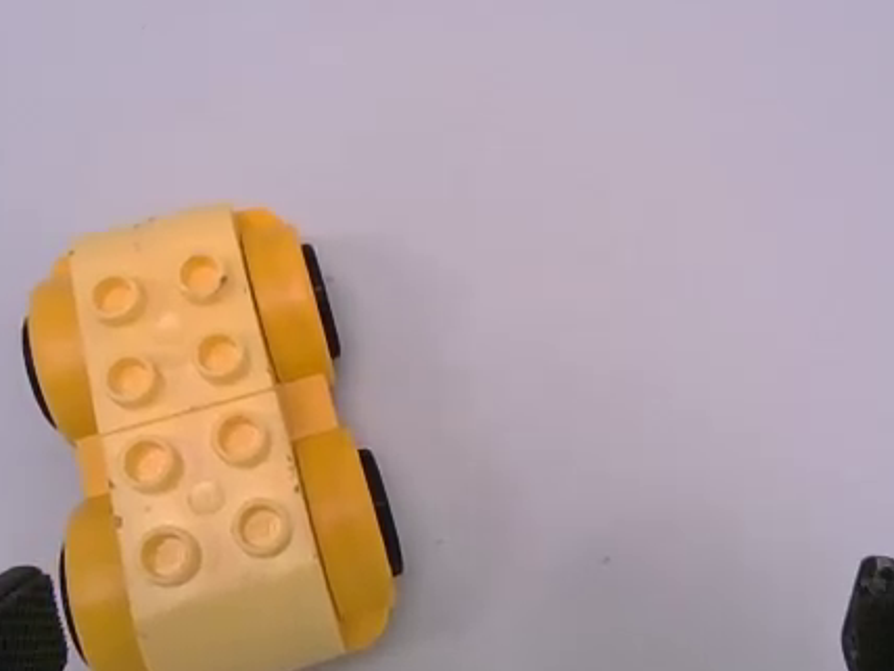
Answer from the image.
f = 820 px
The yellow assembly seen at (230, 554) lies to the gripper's left.
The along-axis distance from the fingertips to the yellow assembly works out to 1.4in.
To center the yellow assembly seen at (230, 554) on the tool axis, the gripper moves 1.5in to the left and 1.0in down.
